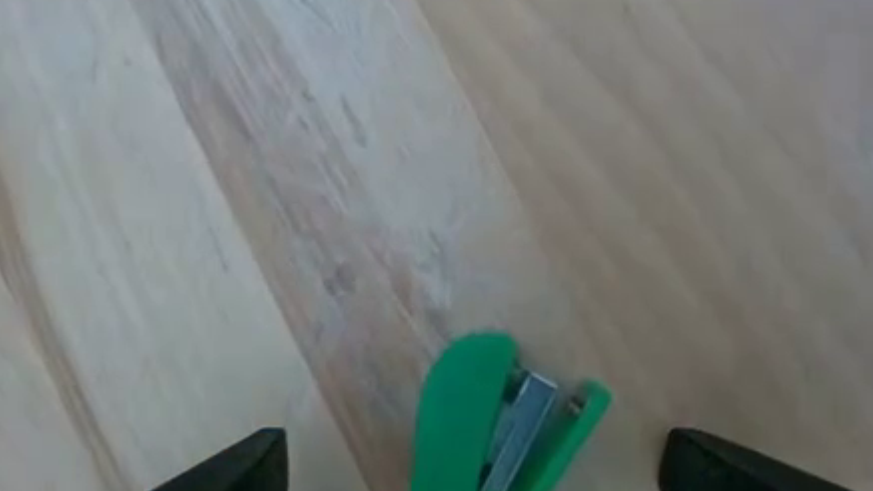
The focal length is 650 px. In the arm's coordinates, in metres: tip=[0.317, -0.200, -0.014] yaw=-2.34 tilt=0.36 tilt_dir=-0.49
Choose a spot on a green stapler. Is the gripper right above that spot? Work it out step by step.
Green stapler: at (492, 450)
Where the gripper would land: (476, 448)
Error right in the picture ≈ 0.002 m
Error up in the picture ≈ 0.002 m
Picture right, in the arm's axes = (cos(yaw), sin(yaw)) = (cos(-2.34), sin(-2.34)) = (-0.696, -0.718)
Picture up, in the arm's axes = (-sin(yaw), cos(yaw)) = (0.718, -0.696)
Move = error right · picture right + error up · picture up = 0.002 · (-0.696, -0.718) + 0.002 · (0.718, -0.696) = (0.000, -0.003) m
Goal = tip + move = (0.317, -0.200) + (0.000, -0.003) = (0.317, -0.203) m
Distance to move = √(0.000² + (-0.003)²) = 0.003 m
Lined up (within 0.02 m)? 0.003 < 0.02, so yes
